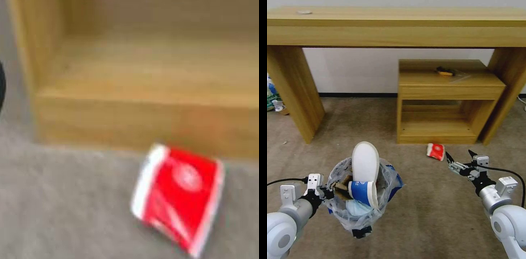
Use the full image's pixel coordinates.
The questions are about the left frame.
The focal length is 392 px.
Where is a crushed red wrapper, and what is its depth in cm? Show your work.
Location: (178, 197)
Edge pixels: (134, 188), (217, 213)
Apparent size = √((217 − 134)² + (213 − 188)²) = 87 px
Actual size ≈ 12.7 cm
Depth = focal length × actual size / apparent size = 392 × 12.7 / 87 = 57.2 cm
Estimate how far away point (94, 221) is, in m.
0.630
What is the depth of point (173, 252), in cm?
58.2
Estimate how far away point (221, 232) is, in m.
0.597
